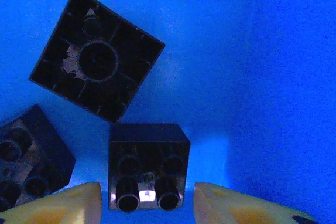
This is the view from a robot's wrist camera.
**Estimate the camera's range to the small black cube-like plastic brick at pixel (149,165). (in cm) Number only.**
9.2

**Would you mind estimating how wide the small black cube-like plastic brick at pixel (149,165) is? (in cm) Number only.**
3.2

